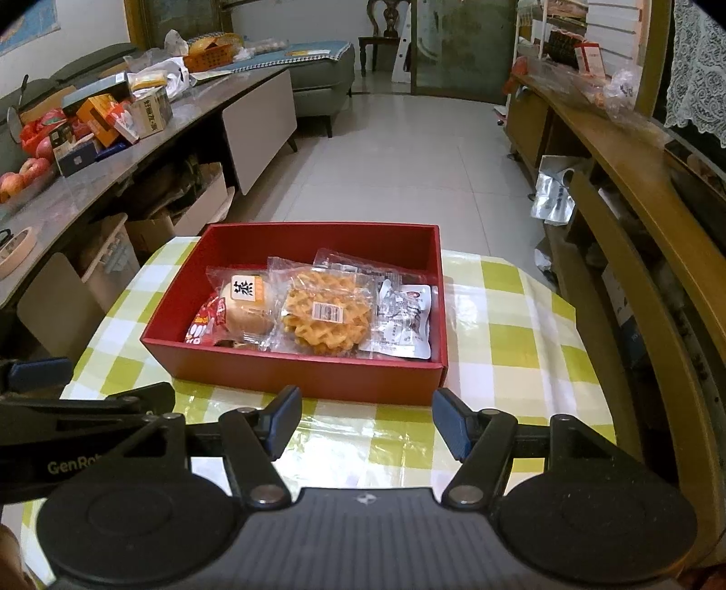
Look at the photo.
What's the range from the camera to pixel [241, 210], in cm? 102.9
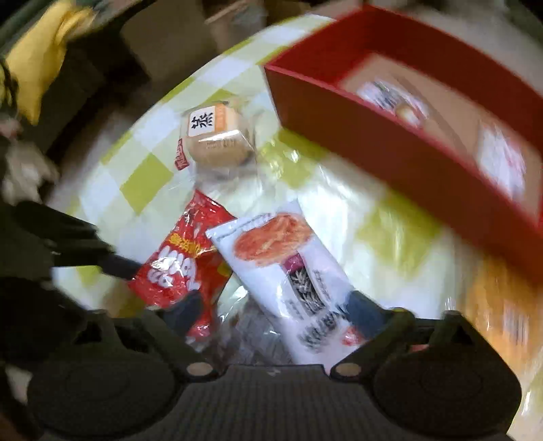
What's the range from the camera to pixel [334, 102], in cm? 14.5
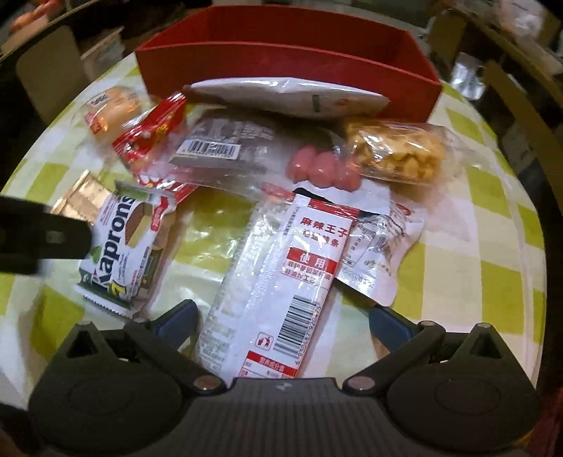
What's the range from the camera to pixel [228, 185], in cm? 15.7
